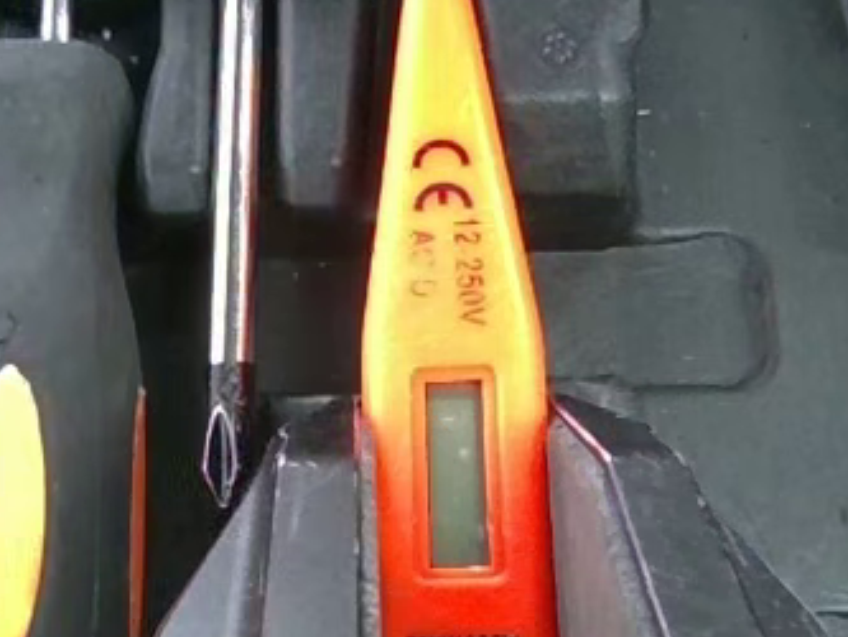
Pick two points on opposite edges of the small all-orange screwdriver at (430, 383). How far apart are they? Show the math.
Actual size ~ 1.7 cm
Endpoints: (364, 386), (547, 380)
Size in pixels = sqrt((547 - 364)**2 + (386 - 380)**2) = 183 px
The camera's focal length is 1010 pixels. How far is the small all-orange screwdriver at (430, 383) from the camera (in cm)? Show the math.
Distance = focal length * actual size / size in pixels = 1010 * 1.7 / 183 = 9.4 cm
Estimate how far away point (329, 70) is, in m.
0.113
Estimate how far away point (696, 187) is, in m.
0.121
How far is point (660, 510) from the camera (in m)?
0.074
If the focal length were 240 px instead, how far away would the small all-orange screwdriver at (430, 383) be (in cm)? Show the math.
Distance = focal length * actual size / size in pixels = 240 * 1.7 / 183 = 2.2 cm
